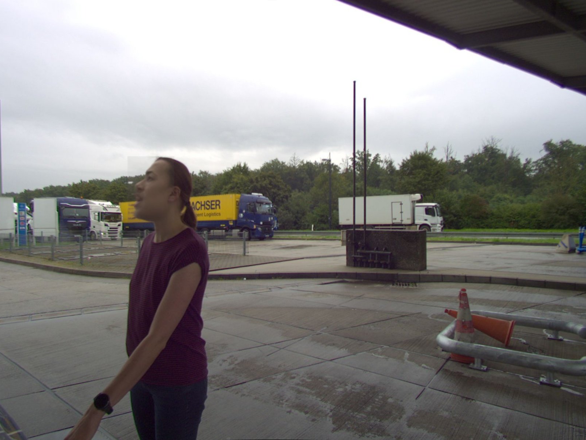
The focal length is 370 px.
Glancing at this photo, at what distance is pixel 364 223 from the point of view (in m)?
38.3

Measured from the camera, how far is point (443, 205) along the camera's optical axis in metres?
40.7

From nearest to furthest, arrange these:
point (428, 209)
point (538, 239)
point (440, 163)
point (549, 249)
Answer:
point (549, 249)
point (538, 239)
point (428, 209)
point (440, 163)

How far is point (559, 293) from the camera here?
296 inches

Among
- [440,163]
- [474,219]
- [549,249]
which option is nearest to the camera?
[549,249]

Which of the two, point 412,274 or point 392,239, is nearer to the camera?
point 412,274

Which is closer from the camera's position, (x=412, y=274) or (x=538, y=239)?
(x=412, y=274)

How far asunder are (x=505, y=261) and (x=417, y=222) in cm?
2252

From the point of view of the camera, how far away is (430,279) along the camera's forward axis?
910cm

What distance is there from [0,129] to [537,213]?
4797cm

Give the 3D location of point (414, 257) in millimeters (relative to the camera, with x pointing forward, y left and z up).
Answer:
(9743, -3171, -941)

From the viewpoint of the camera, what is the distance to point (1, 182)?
24209 millimetres

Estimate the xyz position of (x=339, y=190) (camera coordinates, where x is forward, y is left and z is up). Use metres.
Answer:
(48.91, -6.11, 3.81)

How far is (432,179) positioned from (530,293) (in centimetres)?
3767

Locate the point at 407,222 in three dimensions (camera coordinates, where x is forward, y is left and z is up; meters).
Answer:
(36.13, -11.08, -0.21)

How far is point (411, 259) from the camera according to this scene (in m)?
9.81

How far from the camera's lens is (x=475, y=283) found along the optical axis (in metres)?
8.52

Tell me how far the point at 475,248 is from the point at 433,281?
12.3 m

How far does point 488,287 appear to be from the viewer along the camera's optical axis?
26.7 feet

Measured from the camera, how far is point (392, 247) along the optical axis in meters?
10.1

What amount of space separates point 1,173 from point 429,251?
2795 cm

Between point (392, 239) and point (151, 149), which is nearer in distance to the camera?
point (151, 149)

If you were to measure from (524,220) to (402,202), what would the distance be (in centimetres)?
1391
